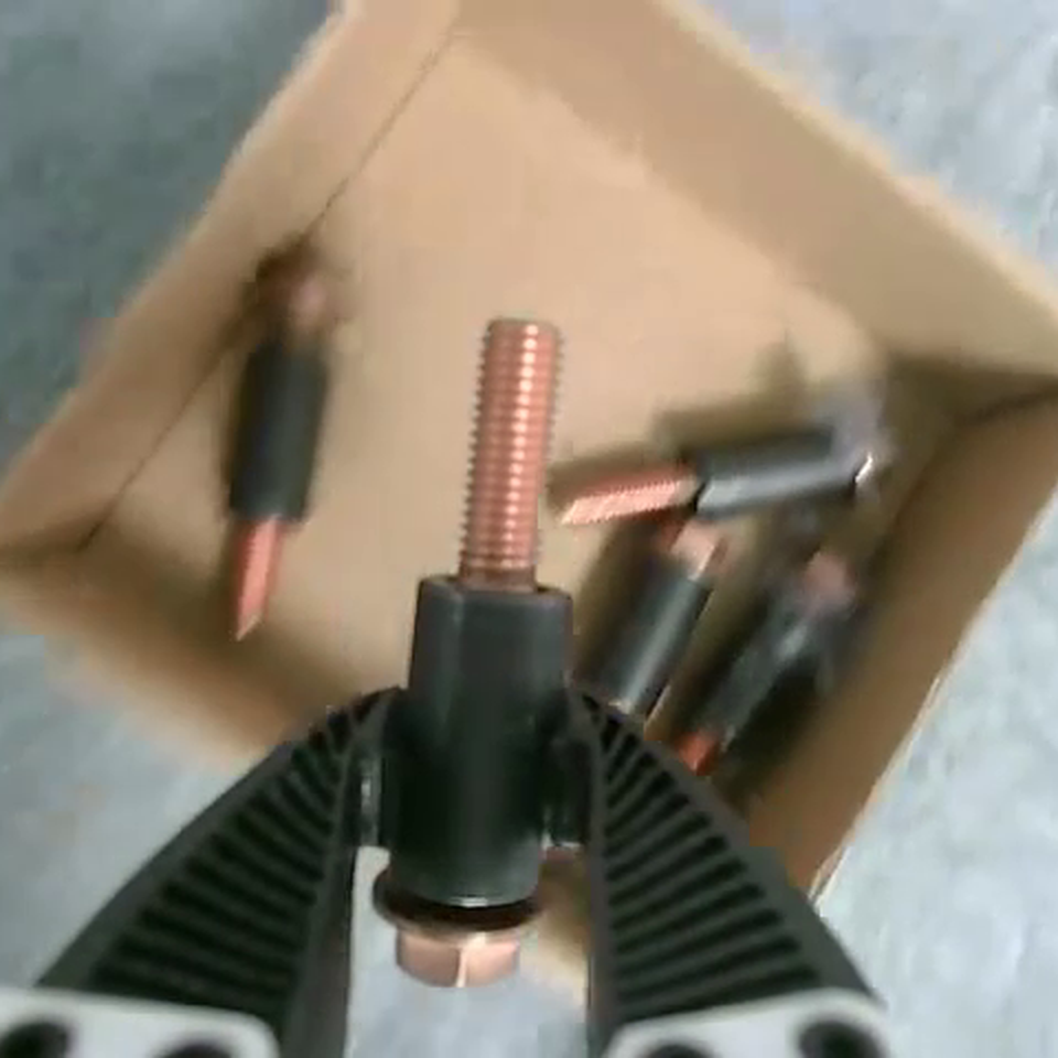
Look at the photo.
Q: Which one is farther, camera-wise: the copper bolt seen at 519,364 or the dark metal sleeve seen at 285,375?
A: the dark metal sleeve
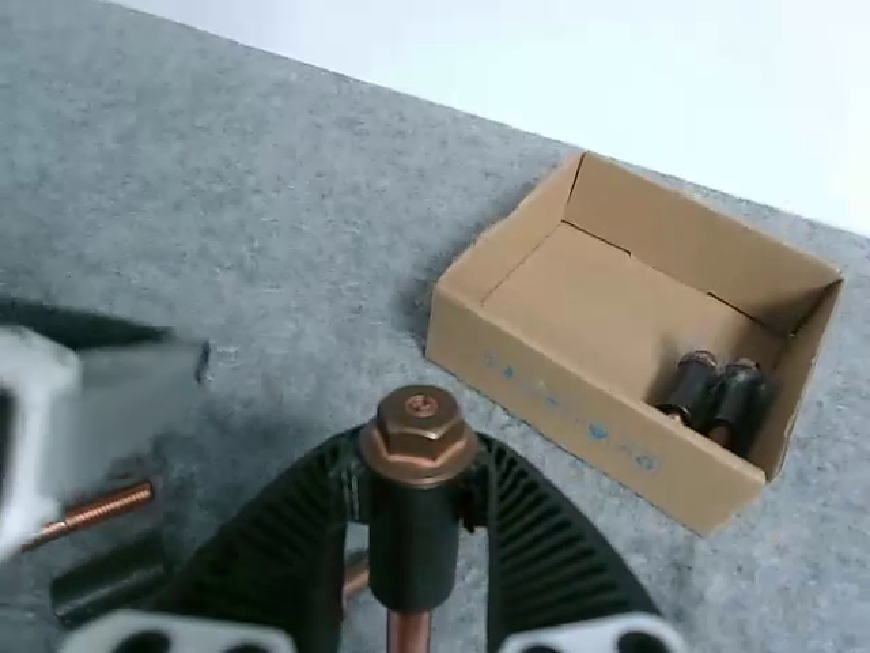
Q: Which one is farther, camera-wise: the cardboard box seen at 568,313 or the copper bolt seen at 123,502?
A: the cardboard box
